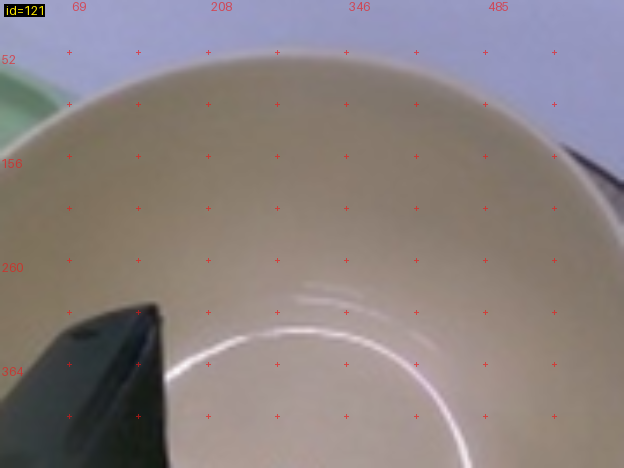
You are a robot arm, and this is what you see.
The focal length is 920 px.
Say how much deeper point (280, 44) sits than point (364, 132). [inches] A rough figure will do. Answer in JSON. {"estimate_in": 4}
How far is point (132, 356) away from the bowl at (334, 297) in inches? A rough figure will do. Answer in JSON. {"estimate_in": 4}
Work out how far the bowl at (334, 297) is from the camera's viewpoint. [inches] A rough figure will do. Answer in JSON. {"estimate_in": 7}
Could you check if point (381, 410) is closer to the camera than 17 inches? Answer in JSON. {"estimate": true}
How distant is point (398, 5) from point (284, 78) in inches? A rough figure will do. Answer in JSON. {"estimate_in": 5}
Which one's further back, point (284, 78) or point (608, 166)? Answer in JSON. {"estimate": "point (608, 166)"}
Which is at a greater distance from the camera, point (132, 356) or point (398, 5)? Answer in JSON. {"estimate": "point (398, 5)"}
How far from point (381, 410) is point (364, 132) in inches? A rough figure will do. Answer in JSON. {"estimate_in": 2}
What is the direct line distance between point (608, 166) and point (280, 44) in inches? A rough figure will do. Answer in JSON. {"estimate_in": 4}
